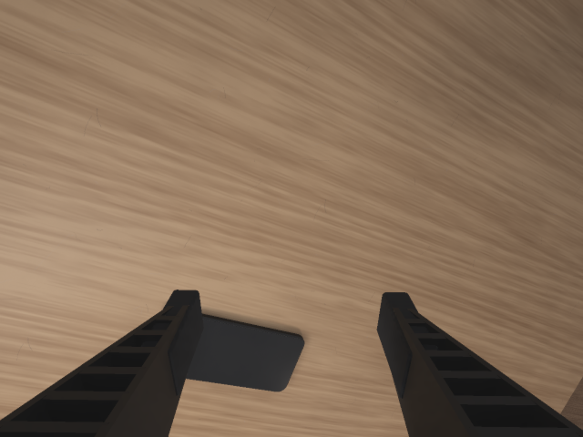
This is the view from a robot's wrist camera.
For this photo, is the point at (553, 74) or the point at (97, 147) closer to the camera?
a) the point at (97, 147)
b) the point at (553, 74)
a
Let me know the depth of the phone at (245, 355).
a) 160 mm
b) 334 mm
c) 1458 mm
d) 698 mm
b
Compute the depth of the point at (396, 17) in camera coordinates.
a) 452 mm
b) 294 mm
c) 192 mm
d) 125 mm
b
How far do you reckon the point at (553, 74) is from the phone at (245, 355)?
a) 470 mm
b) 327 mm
a
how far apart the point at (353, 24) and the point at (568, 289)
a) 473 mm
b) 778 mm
a
